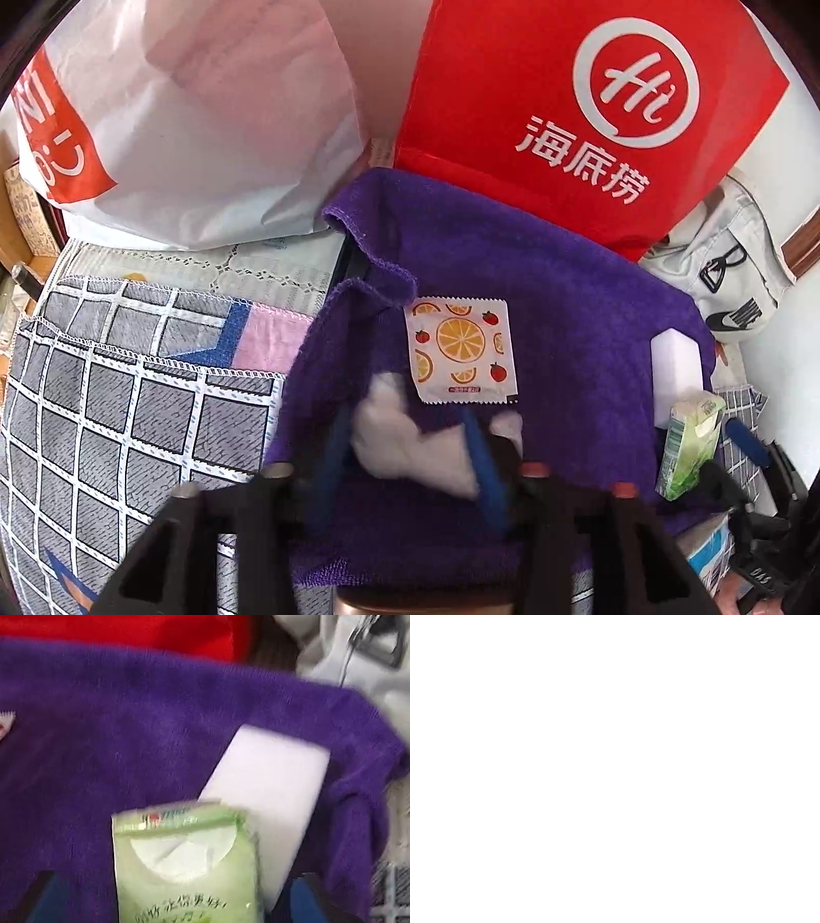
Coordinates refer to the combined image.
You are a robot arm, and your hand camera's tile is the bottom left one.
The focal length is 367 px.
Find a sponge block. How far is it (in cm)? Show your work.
Pixel: (266, 775)
Endpoints: (201, 792), (304, 832)
Span in pixels = sqrt((304 - 201)^2 + (832 - 792)^2) = 110 px
True span: about 4.9 cm
Distance = focal length * true span / span in pixels = 367 * 4.9 / 110 = 16.3 cm
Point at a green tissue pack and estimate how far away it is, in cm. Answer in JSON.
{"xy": [189, 911], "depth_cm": 12.0}
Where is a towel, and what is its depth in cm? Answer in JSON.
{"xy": [112, 745], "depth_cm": 22.5}
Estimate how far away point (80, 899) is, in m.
0.166
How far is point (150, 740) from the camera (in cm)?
22.4
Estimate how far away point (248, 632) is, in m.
0.245
